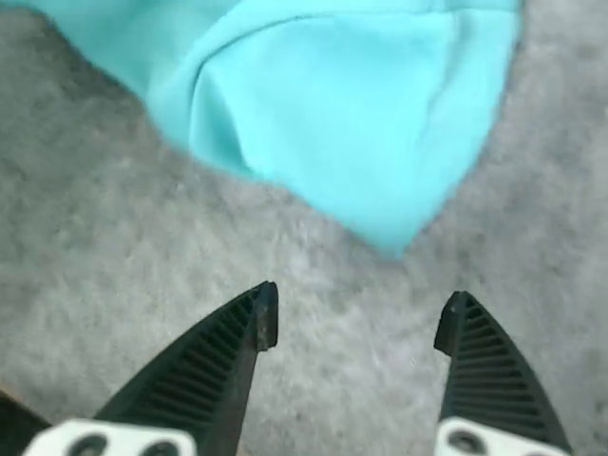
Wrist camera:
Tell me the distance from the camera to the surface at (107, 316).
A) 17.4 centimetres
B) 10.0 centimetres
A)
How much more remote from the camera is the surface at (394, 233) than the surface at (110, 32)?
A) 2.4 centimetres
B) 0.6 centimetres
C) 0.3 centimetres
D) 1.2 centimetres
A)
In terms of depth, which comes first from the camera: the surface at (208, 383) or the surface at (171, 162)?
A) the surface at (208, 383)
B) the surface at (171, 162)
A)
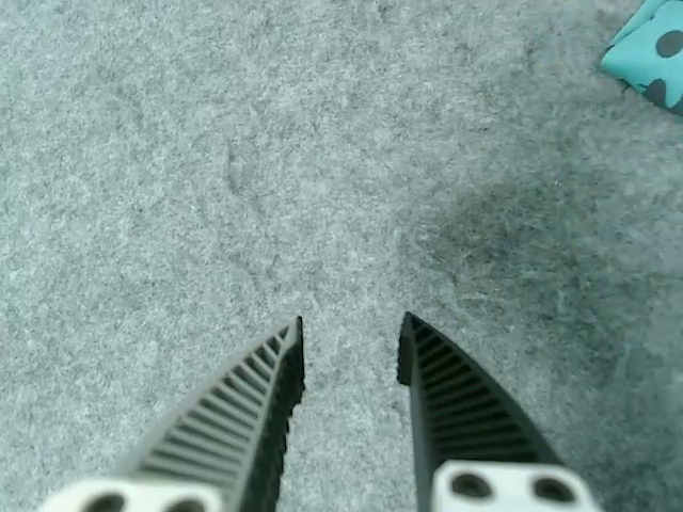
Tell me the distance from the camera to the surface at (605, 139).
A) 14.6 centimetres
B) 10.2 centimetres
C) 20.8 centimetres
C)
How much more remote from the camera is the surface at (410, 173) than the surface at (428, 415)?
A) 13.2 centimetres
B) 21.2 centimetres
A)
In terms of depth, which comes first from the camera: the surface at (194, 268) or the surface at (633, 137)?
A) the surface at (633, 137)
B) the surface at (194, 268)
A)
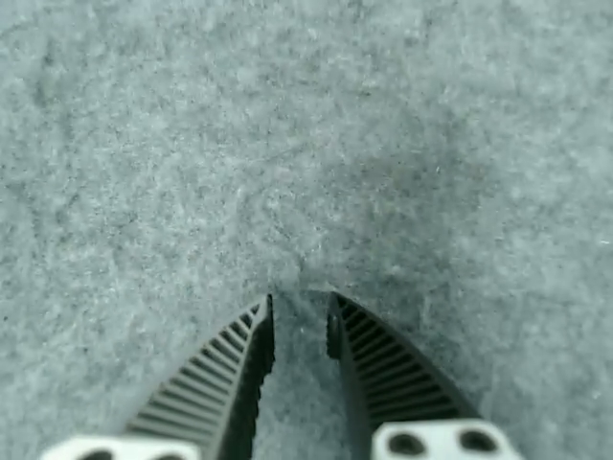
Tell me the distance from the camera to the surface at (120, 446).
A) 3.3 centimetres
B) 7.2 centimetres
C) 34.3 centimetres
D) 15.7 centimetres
B)
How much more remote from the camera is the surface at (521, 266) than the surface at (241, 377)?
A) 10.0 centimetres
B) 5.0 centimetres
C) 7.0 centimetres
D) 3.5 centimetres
B)
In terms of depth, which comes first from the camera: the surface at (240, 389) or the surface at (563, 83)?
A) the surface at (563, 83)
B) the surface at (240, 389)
B)
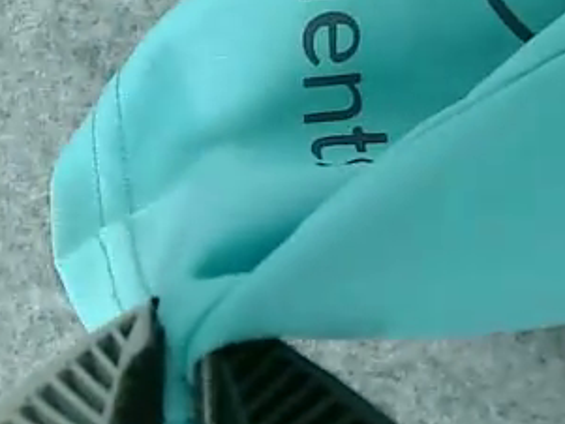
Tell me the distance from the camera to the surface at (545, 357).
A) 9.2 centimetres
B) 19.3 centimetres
B)
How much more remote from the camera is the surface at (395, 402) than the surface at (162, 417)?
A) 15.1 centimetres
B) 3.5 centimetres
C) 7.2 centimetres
C)
